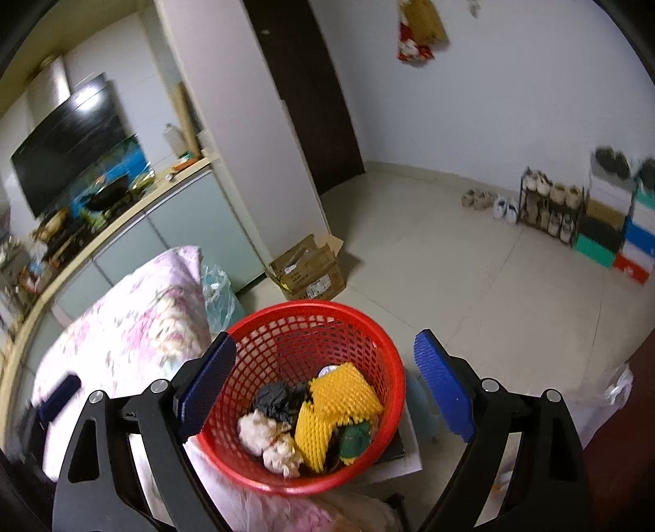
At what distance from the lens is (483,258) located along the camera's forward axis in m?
1.072

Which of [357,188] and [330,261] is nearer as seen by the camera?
[330,261]

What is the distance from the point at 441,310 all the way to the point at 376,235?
0.650m

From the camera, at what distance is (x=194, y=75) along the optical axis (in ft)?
1.953

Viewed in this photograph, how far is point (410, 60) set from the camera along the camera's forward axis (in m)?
1.158

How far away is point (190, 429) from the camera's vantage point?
0.202 ft

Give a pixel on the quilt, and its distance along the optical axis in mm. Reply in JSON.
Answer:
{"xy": [135, 327], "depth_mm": 307}

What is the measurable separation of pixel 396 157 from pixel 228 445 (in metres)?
2.198

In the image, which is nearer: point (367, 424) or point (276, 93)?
point (367, 424)

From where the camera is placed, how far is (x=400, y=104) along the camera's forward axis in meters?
1.530

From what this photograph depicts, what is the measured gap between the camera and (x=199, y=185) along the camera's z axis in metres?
1.014

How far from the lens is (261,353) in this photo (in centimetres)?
28.6

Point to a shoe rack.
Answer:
(549, 205)

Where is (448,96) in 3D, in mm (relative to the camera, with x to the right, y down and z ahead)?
(792, -1110, 1202)

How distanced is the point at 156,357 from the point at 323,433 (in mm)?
216

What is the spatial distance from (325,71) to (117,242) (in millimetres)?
1963

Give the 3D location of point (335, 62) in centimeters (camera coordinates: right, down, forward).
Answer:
(9.0, -175.6, 161.1)

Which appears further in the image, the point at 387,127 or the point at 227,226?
the point at 387,127

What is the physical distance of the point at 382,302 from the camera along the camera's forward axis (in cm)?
108.2
